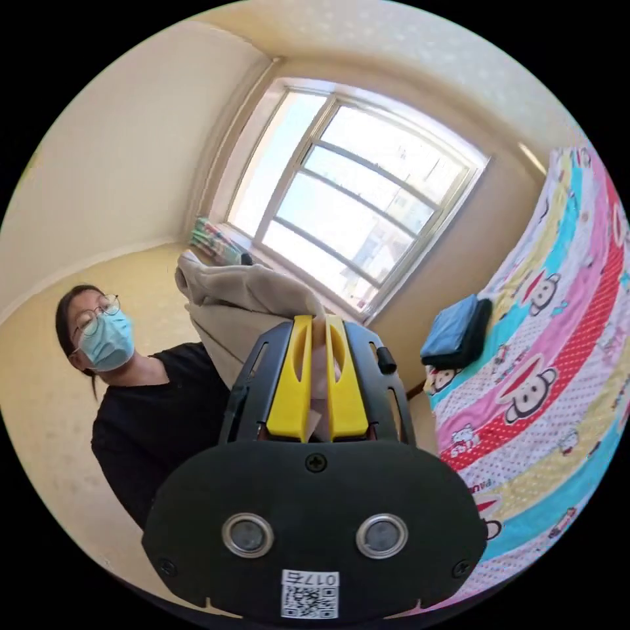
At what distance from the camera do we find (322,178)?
39.66 inches

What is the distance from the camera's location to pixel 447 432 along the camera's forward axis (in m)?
0.385

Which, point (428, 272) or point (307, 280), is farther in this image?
point (307, 280)

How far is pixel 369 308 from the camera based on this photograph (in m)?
1.190

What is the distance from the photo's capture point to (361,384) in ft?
0.237

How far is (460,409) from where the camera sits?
1.289ft

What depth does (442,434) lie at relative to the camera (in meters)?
0.403

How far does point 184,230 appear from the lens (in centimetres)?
113.5

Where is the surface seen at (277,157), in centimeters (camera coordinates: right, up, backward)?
(-25.7, 120.1, -102.6)

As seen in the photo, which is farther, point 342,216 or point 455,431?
point 342,216

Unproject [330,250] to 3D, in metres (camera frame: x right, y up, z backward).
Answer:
(0.127, 0.483, -1.208)

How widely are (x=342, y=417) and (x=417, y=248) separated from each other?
119.5 centimetres

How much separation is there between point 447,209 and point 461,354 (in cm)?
88.5

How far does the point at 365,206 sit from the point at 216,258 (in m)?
1.052

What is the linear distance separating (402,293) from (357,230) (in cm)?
49.8

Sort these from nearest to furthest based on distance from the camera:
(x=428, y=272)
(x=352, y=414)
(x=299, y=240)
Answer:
(x=352, y=414)
(x=428, y=272)
(x=299, y=240)

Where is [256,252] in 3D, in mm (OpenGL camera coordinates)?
(-416, 509, -1296)

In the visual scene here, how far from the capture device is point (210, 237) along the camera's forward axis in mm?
1086

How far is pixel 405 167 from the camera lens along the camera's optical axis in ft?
2.696

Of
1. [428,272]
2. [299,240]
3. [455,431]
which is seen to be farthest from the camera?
[299,240]

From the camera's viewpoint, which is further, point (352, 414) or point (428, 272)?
point (428, 272)

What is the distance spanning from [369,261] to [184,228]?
4.680 ft

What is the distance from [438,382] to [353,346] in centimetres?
67.4
